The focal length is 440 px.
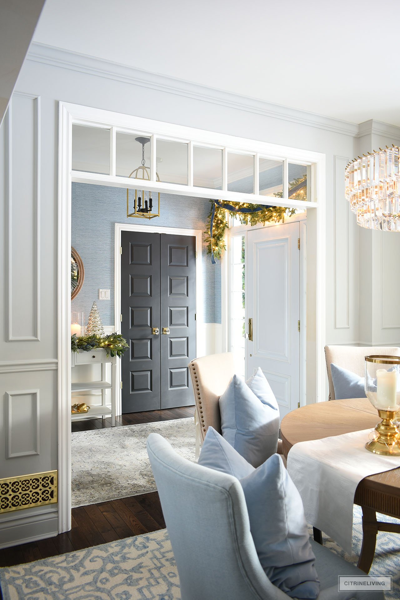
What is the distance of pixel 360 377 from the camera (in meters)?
2.92

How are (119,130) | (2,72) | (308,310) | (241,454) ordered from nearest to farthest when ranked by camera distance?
(2,72) → (241,454) → (119,130) → (308,310)

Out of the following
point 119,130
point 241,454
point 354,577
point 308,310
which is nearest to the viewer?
point 354,577

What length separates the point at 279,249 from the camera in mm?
4566

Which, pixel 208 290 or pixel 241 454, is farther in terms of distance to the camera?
pixel 208 290

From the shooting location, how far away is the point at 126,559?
229cm

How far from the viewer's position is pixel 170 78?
2941mm

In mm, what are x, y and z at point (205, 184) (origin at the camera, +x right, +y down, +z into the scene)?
(39, -871, 3312)

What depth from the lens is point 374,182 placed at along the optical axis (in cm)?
228

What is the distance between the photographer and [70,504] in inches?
103

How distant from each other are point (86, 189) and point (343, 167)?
9.33ft

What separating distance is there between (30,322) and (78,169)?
3.28ft

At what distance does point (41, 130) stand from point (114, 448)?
2.77 m

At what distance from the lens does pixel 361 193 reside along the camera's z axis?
2352mm

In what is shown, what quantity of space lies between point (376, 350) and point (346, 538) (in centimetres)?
200

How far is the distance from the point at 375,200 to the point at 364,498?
1.48m

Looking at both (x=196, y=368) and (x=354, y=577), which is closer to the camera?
(x=354, y=577)

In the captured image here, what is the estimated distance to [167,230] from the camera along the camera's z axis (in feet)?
18.2

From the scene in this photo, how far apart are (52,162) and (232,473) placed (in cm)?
208

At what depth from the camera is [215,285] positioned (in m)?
5.88

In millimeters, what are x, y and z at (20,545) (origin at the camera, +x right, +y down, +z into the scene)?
(-1000, 1368, 2453)

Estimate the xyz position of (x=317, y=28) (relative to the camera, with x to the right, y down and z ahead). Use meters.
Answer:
(0.65, -1.49, 2.41)
